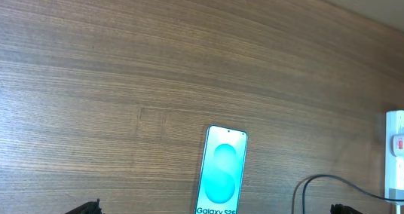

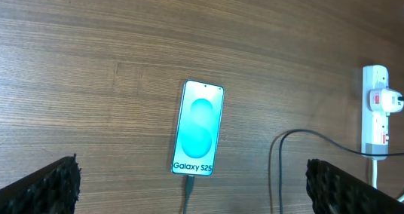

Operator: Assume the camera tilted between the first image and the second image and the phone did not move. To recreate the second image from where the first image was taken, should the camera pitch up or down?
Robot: down
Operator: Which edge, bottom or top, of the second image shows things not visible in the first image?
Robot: bottom
